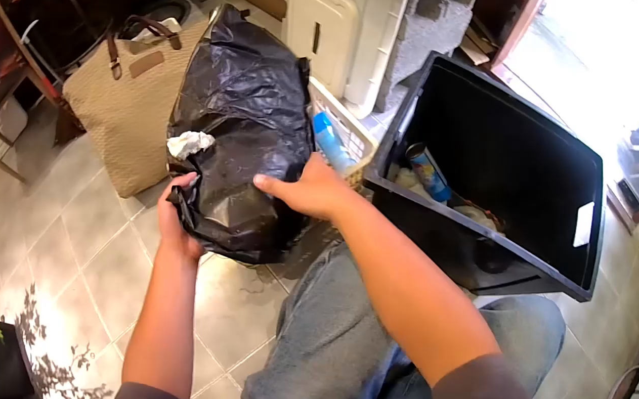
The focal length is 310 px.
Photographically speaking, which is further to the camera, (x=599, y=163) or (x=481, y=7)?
(x=481, y=7)

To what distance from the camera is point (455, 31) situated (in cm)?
84.7

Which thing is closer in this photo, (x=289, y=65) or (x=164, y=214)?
(x=164, y=214)

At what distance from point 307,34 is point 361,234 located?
33.06 inches

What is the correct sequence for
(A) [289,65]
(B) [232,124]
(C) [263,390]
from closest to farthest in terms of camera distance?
(C) [263,390], (B) [232,124], (A) [289,65]

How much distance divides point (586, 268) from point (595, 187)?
0.188m

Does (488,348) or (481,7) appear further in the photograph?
(481,7)

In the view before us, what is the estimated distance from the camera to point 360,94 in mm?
944

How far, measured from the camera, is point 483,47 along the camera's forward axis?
1020 mm

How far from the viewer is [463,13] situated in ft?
2.578

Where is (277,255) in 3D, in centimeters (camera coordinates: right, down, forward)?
(-6.0, 7.9, 43.7)

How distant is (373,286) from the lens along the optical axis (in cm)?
31.2

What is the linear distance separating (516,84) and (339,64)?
788mm

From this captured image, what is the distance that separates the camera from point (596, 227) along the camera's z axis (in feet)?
1.433

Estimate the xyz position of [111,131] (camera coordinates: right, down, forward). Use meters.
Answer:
(-0.640, -0.211, 0.783)

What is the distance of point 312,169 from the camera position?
40.8 centimetres

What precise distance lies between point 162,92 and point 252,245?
0.638 meters

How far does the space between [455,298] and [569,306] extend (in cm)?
83.7

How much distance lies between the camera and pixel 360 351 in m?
0.352

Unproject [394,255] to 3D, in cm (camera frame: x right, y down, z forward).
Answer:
(7.6, 5.6, 30.3)

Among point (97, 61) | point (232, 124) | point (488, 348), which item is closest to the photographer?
point (488, 348)

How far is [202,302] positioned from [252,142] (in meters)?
0.631

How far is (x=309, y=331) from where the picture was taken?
0.354 metres
